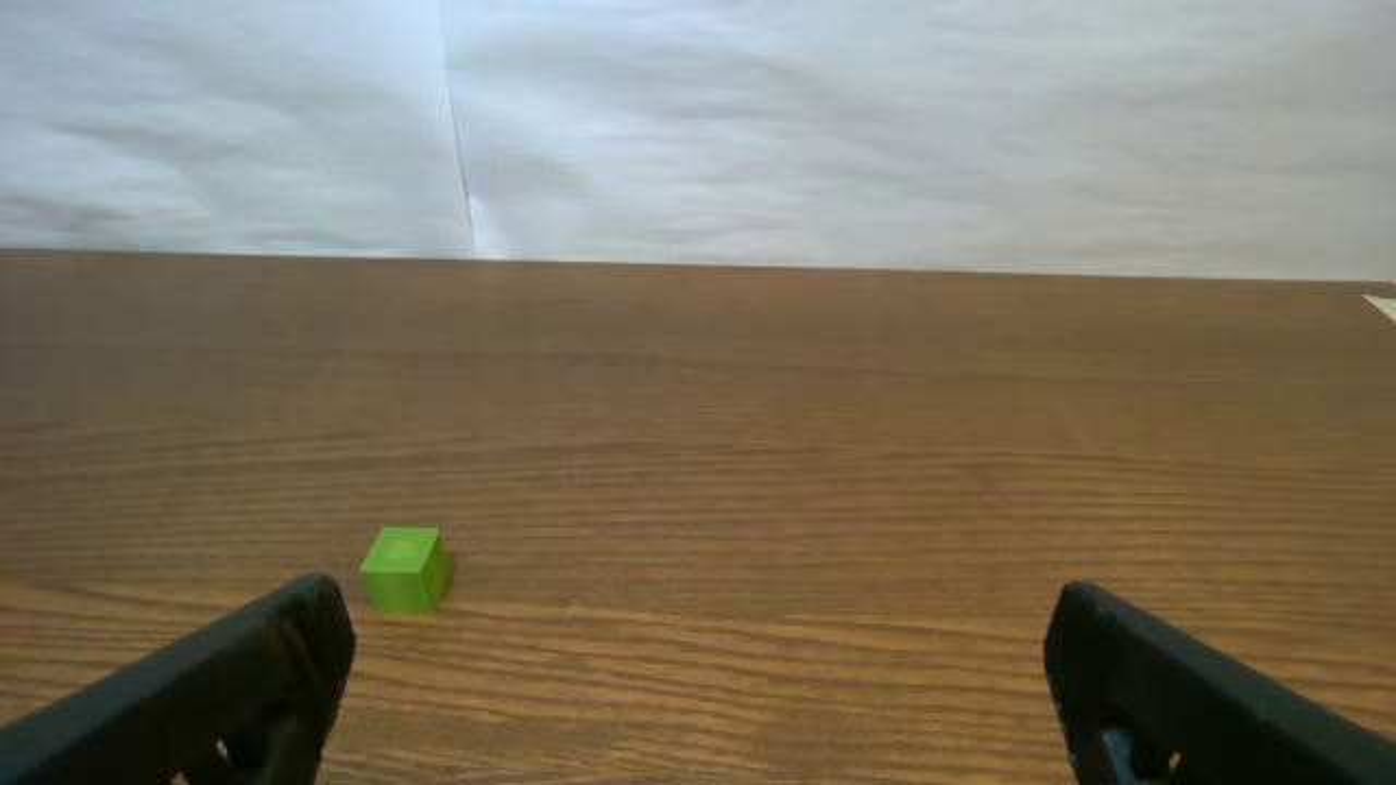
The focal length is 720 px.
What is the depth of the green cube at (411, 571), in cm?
29.5
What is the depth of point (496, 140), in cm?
59.0
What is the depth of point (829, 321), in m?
0.550
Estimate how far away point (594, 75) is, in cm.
55.8
